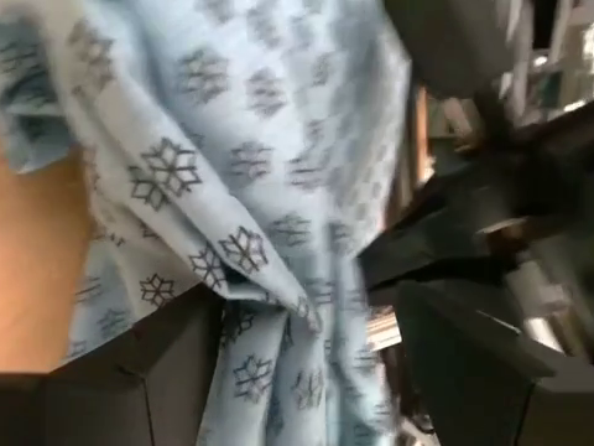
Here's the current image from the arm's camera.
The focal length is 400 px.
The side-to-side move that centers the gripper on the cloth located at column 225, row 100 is 0.8in to the left.
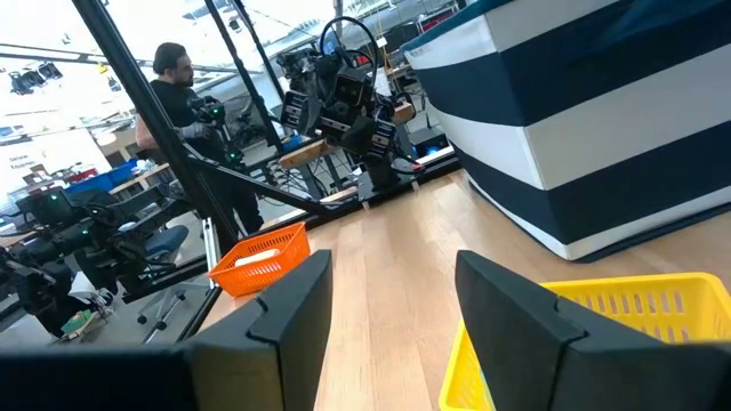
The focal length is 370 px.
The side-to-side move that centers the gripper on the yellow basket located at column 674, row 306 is 7.3in to the right.
